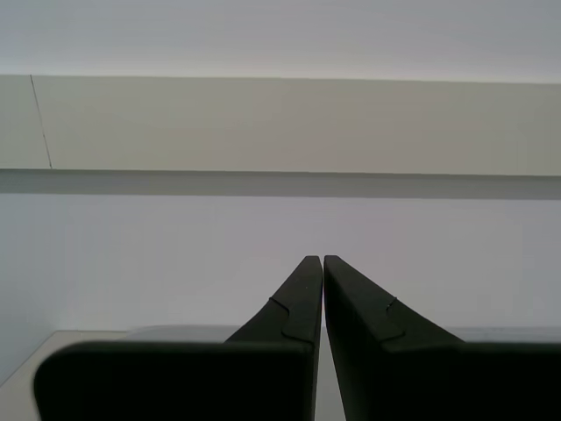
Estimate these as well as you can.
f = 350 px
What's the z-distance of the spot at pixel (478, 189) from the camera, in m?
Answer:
The camera is 0.499 m from the spot at pixel (478, 189).
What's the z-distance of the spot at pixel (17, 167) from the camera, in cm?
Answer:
About 45.2 cm.
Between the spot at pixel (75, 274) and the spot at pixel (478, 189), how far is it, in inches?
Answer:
I get 25.0 in.
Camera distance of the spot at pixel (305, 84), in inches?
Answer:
Looks like 16.1 in.
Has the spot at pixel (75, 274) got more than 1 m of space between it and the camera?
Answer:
no
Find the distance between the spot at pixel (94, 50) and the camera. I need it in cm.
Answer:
I'd estimate 42.2 cm.
